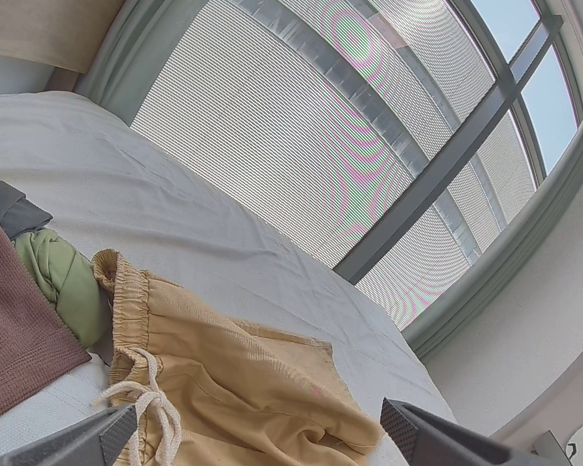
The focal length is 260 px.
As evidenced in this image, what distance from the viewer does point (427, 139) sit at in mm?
1429

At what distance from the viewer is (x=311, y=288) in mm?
828

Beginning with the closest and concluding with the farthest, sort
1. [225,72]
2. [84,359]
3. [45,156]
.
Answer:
[84,359] < [45,156] < [225,72]

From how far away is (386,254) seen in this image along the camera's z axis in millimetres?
1520

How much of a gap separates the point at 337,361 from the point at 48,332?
52.9cm

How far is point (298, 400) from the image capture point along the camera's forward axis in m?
0.228

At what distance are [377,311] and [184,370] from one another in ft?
4.431

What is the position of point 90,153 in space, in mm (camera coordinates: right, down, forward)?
(-437, -196, 481)

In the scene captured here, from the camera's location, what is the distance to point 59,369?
0.125 meters

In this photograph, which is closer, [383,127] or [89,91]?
[89,91]

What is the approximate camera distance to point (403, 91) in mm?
1285

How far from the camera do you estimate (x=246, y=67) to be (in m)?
1.048

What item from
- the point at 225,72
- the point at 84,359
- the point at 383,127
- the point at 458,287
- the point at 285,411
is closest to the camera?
the point at 84,359

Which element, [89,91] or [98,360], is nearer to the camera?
[98,360]

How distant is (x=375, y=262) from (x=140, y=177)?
4.220 feet

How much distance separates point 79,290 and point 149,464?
0.153m

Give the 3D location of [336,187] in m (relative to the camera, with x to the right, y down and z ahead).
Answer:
(0.235, -0.242, 1.395)

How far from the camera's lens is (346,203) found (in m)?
1.449

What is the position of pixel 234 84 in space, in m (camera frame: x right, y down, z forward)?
(-0.226, -0.649, 1.063)

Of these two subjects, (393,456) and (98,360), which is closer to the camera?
(98,360)

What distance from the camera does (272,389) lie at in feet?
0.697

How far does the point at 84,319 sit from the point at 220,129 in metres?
1.094

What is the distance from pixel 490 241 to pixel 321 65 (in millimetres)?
1656
